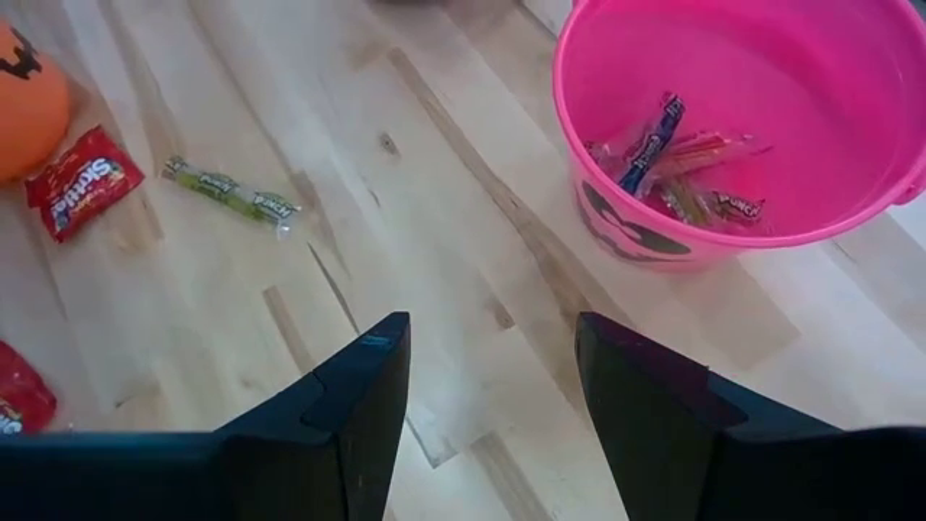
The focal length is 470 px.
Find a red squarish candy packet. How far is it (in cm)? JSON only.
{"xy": [88, 180], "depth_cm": 34.6}
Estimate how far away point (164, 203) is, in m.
0.345
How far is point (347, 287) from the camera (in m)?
0.309
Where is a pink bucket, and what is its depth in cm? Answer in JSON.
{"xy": [799, 71], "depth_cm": 23.3}
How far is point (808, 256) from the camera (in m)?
0.275
